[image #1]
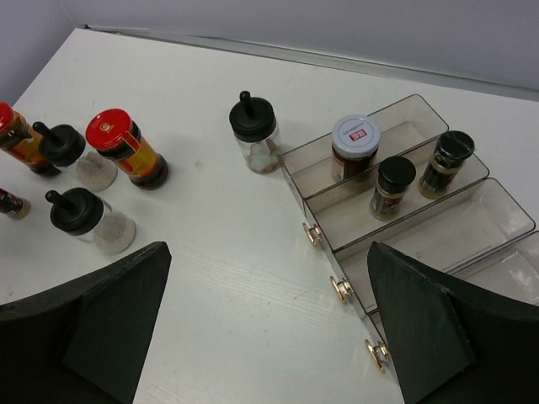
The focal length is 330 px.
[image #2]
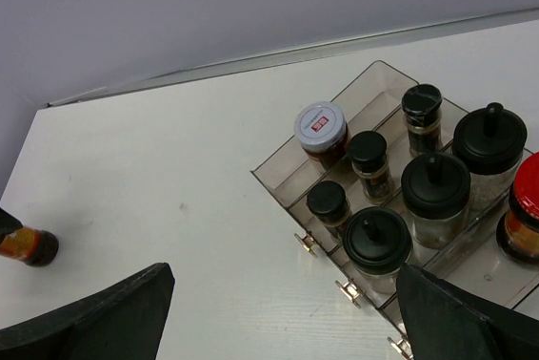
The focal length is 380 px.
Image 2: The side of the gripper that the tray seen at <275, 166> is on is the left.
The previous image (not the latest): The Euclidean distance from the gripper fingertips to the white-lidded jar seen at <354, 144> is 30.0 cm.
